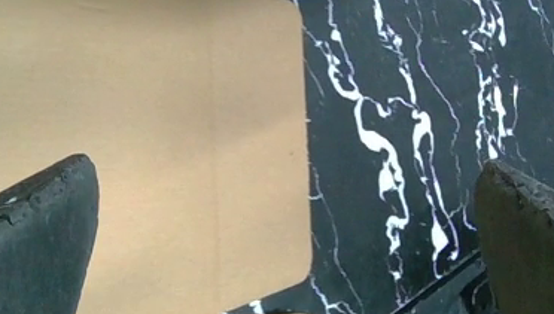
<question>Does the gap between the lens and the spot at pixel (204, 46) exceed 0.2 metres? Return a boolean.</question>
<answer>True</answer>
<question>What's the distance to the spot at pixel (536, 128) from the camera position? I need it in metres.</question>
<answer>0.507 metres</answer>
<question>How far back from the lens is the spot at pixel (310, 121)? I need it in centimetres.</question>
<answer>37.7 centimetres</answer>
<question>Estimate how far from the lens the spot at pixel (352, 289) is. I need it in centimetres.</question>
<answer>39.2 centimetres</answer>
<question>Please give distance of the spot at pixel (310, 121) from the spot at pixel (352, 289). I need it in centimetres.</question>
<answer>10.4 centimetres</answer>
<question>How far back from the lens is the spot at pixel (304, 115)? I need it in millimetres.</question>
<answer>372 millimetres</answer>
